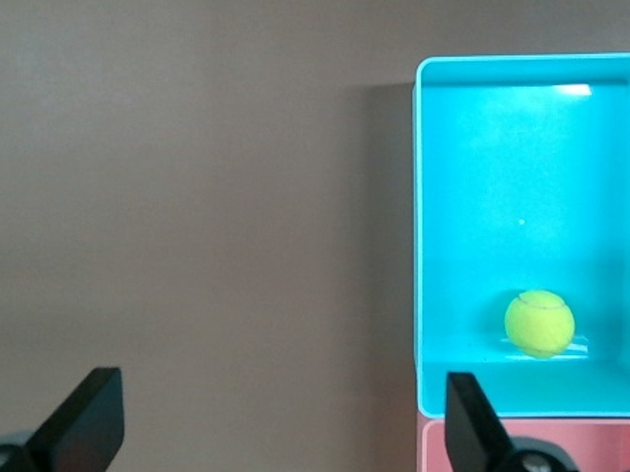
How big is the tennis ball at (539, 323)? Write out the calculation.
Actual size ≈ 6.4 cm
Endpoints: (517, 346), (563, 300)
Size in pixels = sqrt((563 - 517)^2 + (346 - 300)^2) = 65 px
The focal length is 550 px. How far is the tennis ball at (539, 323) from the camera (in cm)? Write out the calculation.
Depth = focal length * actual size / size in pixels = 550 * 6.4 / 65 = 54.2 cm
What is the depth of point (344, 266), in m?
0.581
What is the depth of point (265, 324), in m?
0.589
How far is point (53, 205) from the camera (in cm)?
58.7
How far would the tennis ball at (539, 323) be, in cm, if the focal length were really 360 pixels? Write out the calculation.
Depth = focal length * actual size / size in pixels = 360 * 6.4 / 65 = 35.4 cm
